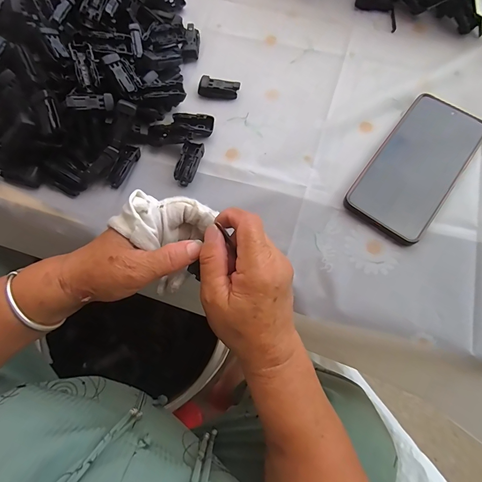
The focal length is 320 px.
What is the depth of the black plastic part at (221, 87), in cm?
38.1
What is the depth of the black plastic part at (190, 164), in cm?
34.7
